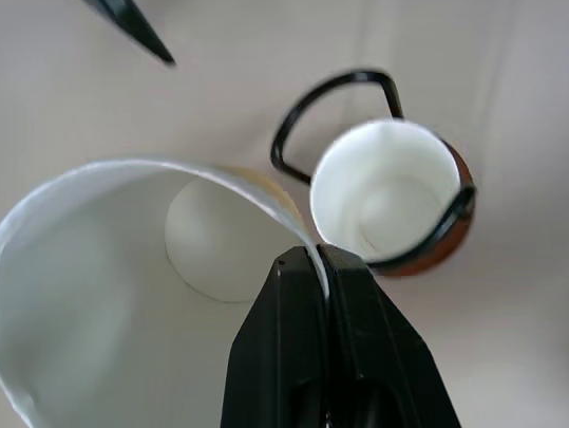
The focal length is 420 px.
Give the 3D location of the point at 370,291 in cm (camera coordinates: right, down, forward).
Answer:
(1.5, 1.3, 7.2)

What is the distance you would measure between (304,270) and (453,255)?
0.749ft

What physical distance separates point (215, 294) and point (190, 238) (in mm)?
25

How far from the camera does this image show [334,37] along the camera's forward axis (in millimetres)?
316

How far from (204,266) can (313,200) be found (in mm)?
68

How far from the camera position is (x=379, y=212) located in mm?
295

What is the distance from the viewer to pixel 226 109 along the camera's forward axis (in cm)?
34.5

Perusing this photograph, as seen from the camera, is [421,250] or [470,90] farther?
[470,90]

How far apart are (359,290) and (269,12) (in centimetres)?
31.9

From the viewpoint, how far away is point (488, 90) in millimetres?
278

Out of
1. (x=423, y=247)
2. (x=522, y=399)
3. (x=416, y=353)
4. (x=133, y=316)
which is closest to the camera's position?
(x=416, y=353)

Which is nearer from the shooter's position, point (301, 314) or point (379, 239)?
point (301, 314)

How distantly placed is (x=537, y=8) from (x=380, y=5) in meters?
0.10

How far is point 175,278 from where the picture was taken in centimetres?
16.7

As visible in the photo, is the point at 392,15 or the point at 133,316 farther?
the point at 392,15

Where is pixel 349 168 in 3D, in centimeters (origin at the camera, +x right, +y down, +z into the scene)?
(3.9, -2.7, 25.1)

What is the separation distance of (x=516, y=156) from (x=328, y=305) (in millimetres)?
248

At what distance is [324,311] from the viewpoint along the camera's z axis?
7.1 centimetres

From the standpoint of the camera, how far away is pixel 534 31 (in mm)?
271

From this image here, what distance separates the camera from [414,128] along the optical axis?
0.20 m

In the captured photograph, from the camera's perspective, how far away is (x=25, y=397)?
83 millimetres

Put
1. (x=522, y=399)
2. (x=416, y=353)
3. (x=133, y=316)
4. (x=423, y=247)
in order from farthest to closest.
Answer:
(x=522, y=399) > (x=423, y=247) > (x=133, y=316) > (x=416, y=353)

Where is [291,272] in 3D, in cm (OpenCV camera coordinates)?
(0.1, 1.1, 7.6)
